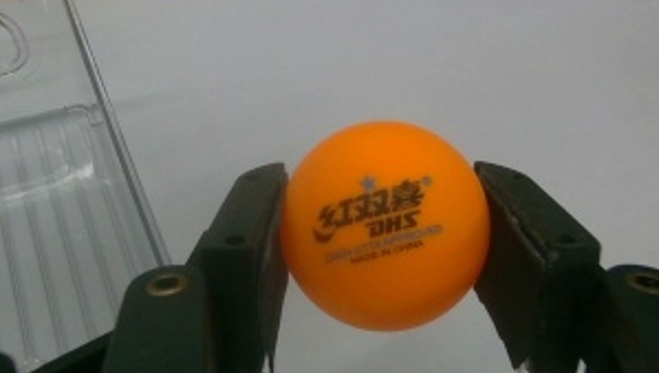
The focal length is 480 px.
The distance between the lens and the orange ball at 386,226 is 7cm.
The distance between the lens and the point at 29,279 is 19cm.
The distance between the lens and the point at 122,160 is 22cm.
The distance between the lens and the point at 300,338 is 19cm.
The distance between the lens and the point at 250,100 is 27cm.
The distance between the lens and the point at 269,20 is 31cm.
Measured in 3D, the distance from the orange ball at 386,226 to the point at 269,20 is 27cm.
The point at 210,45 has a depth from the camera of 29cm.
